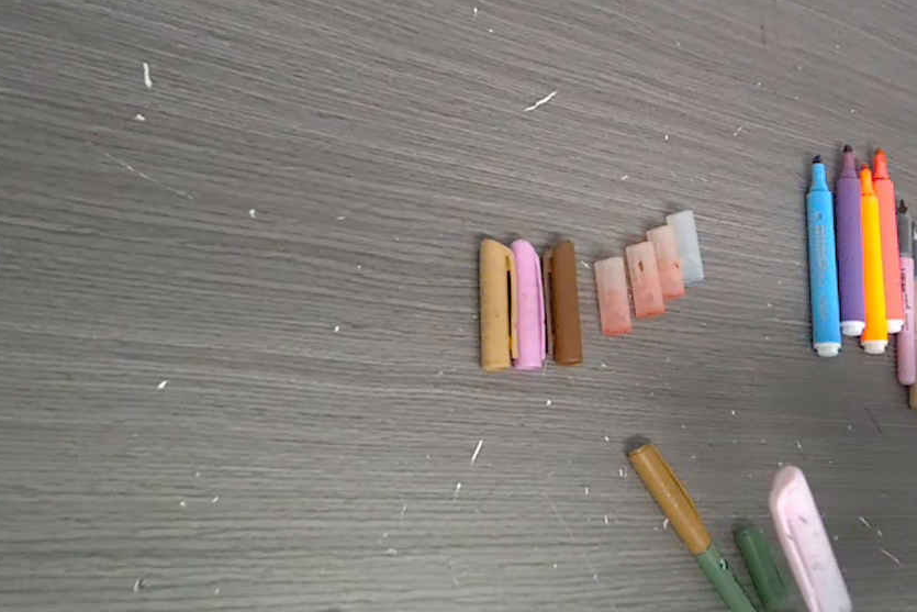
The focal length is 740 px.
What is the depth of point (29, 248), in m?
0.273
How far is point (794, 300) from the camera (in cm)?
45.3
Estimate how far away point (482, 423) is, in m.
0.339
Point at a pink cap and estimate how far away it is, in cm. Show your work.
Position in the image: (525, 253)
Edges: (528, 242), (530, 369)
Span in pixels = √((530 - 528)² + (369 - 242)²) = 127 px
Real span ≈ 5.7 cm
Depth = focal length · real span / span in pixels = 740 · 5.7 / 127 = 33.2 cm
